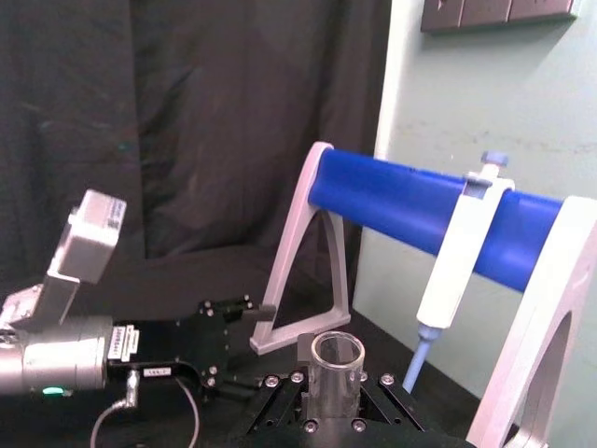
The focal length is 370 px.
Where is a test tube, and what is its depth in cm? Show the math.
Pixel: (337, 352)
Opposite edges: (308, 374), (360, 376)
Apparent size = √((360 - 308)² + (376 - 374)²) = 52 px
Actual size ≈ 1.8 cm
Depth = focal length × actual size / apparent size = 370 × 1.8 / 52 = 12.8 cm
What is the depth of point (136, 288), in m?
0.63
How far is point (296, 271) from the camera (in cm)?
75.0
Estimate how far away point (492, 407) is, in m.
0.27
